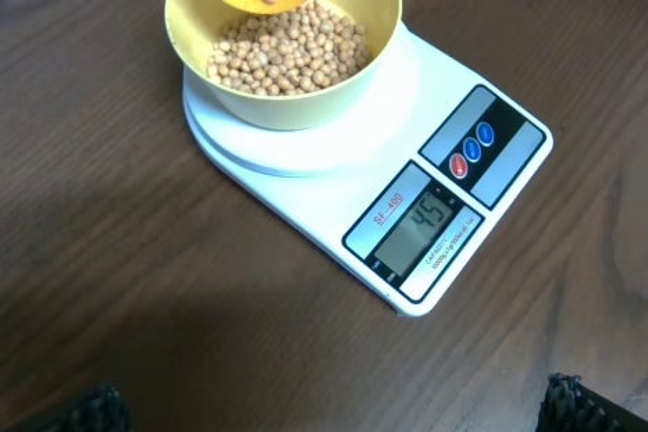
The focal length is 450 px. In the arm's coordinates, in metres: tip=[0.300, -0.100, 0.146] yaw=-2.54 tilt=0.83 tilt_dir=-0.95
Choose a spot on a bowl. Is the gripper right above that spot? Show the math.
Bowl: at (270, 111)
Where the gripper would land: (336, 422)
Gap right in the picture ≈ -0.035 m
Gap up in the picture ≈ 0.142 m
Picture right, in the arm's axes = (cos(yaw), sin(yaw)) = (cos(-2.54), sin(-2.54)) = (-0.824, -0.566)
Picture up, in the arm's axes = (-sin(yaw), cos(yaw)) = (0.566, -0.824)
Move = gap right * picture right + gap up * picture up = -0.035 * (-0.824, -0.566) + 0.142 * (0.566, -0.824) = (0.109, -0.097) m
Goal = tip + move = (0.300, -0.100) + (0.109, -0.097) = (0.409, -0.197) m
Length of the move = sqrt(0.109^2 + (-0.097)^2) = 0.146 m
Lined up (within 0.02 m)? 0.146 >= 0.02, so no
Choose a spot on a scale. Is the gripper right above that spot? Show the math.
Scale: at (397, 181)
Where the gripper would land: (336, 422)
Gap right in the picture ≈ 0.033 m
Gap up in the picture ≈ 0.130 m
Picture right, in the arm's axes = (cos(yaw), sin(yaw)) = (cos(-2.54), sin(-2.54)) = (-0.824, -0.566)
Picture up, in the arm's axes = (-sin(yaw), cos(yaw)) = (0.566, -0.824)
Move = gap right * picture right + gap up * picture up = 0.033 * (-0.824, -0.566) + 0.130 * (0.566, -0.824) = (0.046, -0.126) m
Goal = tip + move = (0.300, -0.100) + (0.046, -0.126) = (0.346, -0.226) m
Length of the move = sqrt(0.046^2 + (-0.126)^2) = 0.134 m
Lined up (within 0.02 m)? 0.134 >= 0.02, so no
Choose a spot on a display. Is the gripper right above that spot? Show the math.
Display: at (427, 216)
Where the gripper would land: (336, 422)
Gap right in the picture ≈ 0.050 m
Gap up in the picture ≈ 0.110 m
Picture right, in the arm's axes = (cos(yaw), sin(yaw)) = (cos(-2.54), sin(-2.54)) = (-0.824, -0.566)
Picture up, in the arm's axes = (-sin(yaw), cos(yaw)) = (0.566, -0.824)
Move = gap right * picture right + gap up * picture up = 0.050 * (-0.824, -0.566) + 0.110 * (0.566, -0.824) = (0.021, -0.119) m
Goal = tip + move = (0.300, -0.100) + (0.021, -0.119) = (0.321, -0.219) m
Length of the move = sqrt(0.021^2 + (-0.119)^2) = 0.121 m
Lined up (within 0.02 m)? 0.121 >= 0.02, so no
